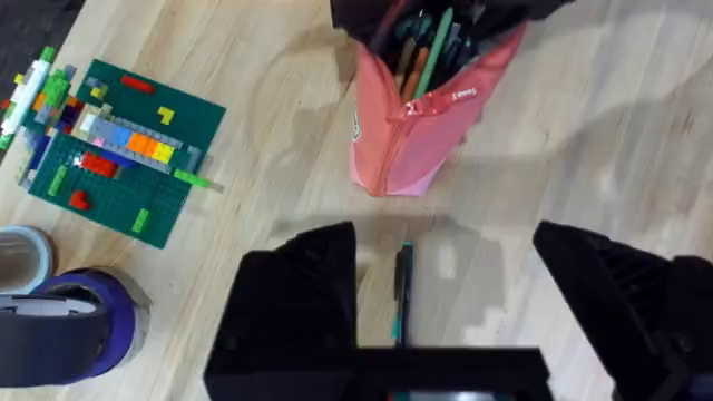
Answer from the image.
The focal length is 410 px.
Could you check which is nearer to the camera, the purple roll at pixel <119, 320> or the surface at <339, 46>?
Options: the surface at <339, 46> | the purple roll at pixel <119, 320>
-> the purple roll at pixel <119, 320>
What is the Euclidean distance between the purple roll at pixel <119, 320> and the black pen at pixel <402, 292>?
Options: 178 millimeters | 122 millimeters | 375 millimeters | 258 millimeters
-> 258 millimeters
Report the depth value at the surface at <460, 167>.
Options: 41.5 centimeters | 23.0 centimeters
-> 41.5 centimeters
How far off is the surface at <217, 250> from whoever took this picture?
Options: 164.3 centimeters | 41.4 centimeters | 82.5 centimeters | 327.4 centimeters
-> 41.4 centimeters
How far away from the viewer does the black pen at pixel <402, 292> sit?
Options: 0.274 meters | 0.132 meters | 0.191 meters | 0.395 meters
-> 0.395 meters
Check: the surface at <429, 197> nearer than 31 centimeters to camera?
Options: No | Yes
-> No
